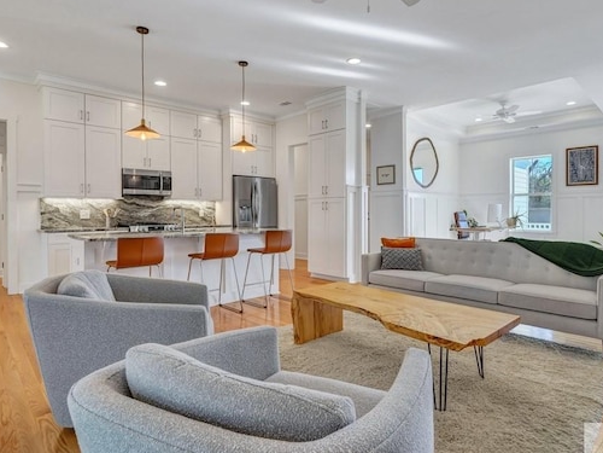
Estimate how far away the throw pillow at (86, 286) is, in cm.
195.4
